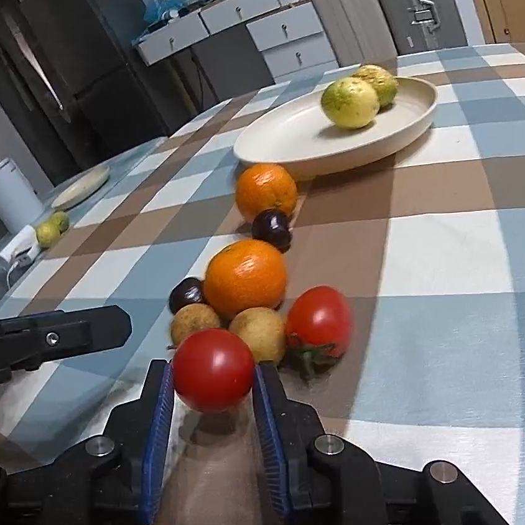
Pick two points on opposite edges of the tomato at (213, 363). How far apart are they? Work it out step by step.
True size ≈ 2.8 cm
Edges: (213, 329), (213, 412)
Size in pixels = 412 - 329 = 83 px
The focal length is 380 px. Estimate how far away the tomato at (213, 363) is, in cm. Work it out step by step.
Depth = focal length * true size / size in pixels = 380 * 2.8 / 83 = 12.8 cm
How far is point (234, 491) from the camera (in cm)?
12.8
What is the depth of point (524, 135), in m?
0.200
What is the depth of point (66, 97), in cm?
227.6
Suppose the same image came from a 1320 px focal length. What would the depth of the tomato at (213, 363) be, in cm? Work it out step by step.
Depth = focal length * true size / size in pixels = 1320 * 2.8 / 83 = 44.5 cm
